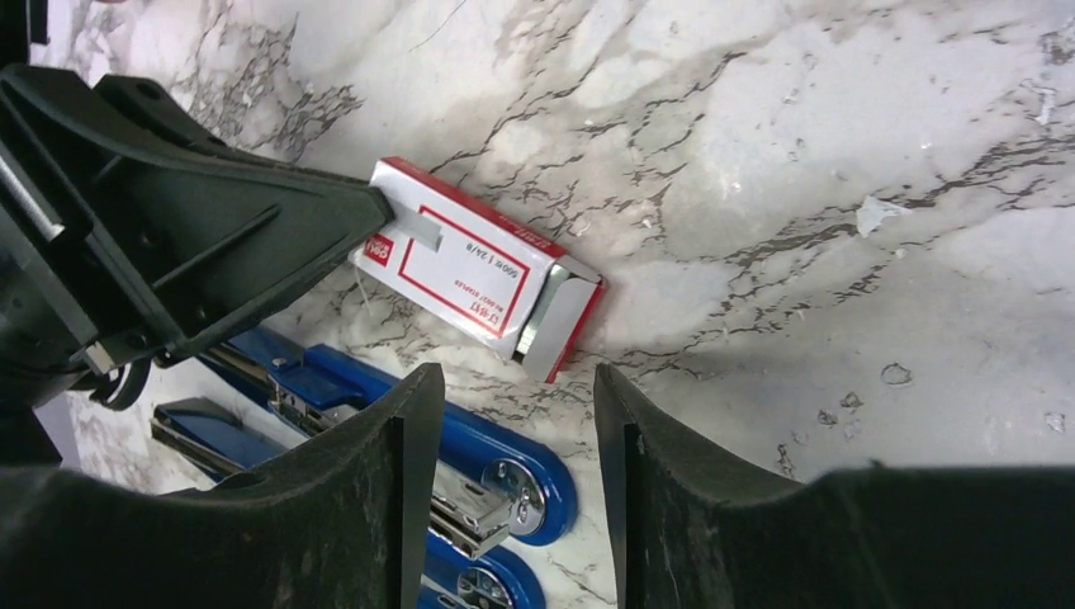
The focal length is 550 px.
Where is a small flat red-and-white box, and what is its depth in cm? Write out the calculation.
Location: (463, 265)
Edge pixels: (396, 217), (578, 333)
Span in the image = √((578 - 396)² + (333 - 217)²) = 216 px
Real span ≈ 7.1 cm
Depth = focal length · real span / span in the image = 550 · 7.1 / 216 = 18.1 cm
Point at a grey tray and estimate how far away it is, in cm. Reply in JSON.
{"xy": [541, 316], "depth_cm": 16.9}
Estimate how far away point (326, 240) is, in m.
0.181
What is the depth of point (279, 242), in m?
0.183
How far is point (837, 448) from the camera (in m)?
0.137
